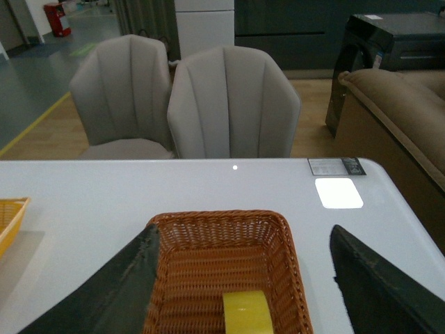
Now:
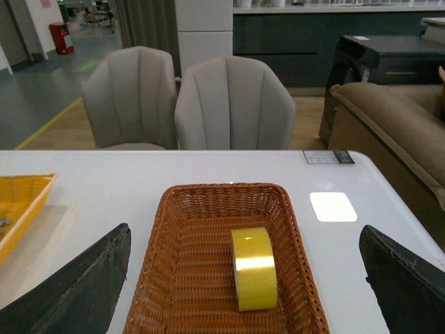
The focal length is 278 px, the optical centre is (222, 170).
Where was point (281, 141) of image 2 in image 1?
[284, 141]
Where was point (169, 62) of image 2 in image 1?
[162, 53]
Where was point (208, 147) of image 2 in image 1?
[206, 148]
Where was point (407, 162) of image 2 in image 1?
[423, 164]
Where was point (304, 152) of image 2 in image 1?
[308, 161]
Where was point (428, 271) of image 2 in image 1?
on the gripper
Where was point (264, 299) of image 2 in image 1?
out of view
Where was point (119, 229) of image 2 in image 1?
on the gripper
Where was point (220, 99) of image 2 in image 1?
[217, 96]
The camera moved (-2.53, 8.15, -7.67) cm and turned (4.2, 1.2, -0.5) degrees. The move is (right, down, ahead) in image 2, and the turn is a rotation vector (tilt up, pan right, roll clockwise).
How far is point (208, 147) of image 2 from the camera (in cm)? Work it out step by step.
Match in image 1: (206, 148)
Lens distortion: small
Without the rotation = (206, 148) rotated by (-4.2, -1.2, 0.5) degrees = (200, 168)
Disparity in y = 168 - 147 = 21 px
Pixels from centre = 168 - 170 = -2 px
Depth = (focal length × move down - pixels from centre × move ahead) / disparity = (278 × 8.15 - (-2) × (-7.67)) / 21 = (2265.7 - 15.34) / 21 = 2250.36 / 21 = 107.2 cm
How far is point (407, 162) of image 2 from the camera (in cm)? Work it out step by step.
Match in image 1: (423, 164)
Lens distortion: small
Without the rotation = (423, 164) rotated by (-4.2, -1.2, 0.5) degrees = (414, 186)
Disparity in y = 186 - 162 = 24 px
Pixels from centre = 186 - 170 = 16 px
Depth = (focal length × move down - pixels from centre × move ahead) / disparity = (278 × 8.15 - 16 × (-7.67)) / 24 = (2265.7 - (-122.72)) / 24 = 2388.42 / 24 = 99.5 cm
